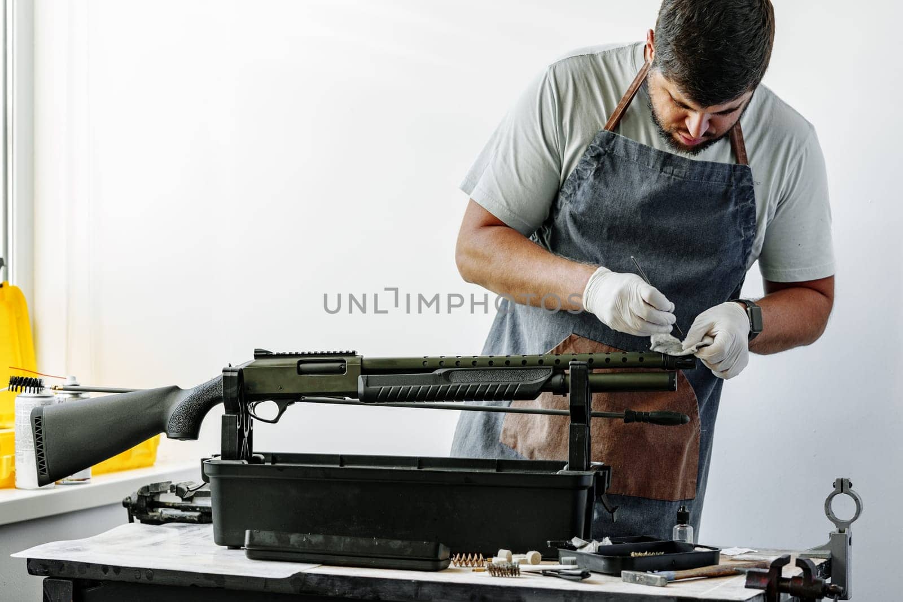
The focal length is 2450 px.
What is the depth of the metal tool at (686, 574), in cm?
351.8
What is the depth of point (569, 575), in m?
3.50
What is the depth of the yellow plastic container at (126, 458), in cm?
492.3
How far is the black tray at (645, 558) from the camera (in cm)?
355.4
